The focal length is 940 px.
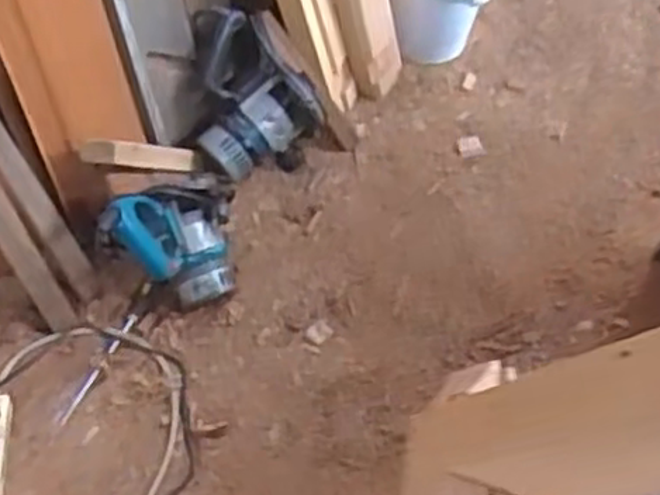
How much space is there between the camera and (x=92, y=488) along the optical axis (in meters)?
1.398

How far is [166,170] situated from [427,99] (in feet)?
2.076

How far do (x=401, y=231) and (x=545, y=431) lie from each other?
1.128 metres

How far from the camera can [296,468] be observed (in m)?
1.462

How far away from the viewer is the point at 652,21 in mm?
2073

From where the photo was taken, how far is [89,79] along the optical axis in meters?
1.494

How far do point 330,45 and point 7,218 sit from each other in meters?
0.679

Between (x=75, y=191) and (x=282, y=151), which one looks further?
(x=282, y=151)

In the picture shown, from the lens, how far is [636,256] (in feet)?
5.380

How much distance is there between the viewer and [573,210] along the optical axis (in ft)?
5.584

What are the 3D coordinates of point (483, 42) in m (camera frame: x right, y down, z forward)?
(0.325, -0.434, 2.019)

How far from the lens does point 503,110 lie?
1907 mm

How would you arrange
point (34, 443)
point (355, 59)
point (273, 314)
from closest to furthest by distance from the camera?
point (34, 443), point (273, 314), point (355, 59)

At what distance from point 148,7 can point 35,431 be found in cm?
71.1

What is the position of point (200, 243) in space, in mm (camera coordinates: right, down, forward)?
(-208, -6, 1509)

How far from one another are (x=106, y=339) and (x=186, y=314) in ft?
0.451

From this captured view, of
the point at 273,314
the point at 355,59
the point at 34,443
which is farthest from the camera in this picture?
the point at 355,59

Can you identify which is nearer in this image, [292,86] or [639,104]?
[292,86]

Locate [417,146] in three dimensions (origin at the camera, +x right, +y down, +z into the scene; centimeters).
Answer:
(16.9, -19.6, 184.4)

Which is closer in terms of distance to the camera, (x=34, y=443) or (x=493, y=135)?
(x=34, y=443)

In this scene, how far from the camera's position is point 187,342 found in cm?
153.7

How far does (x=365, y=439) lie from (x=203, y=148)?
1.882 ft

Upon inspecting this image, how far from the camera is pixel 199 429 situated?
1.470 meters
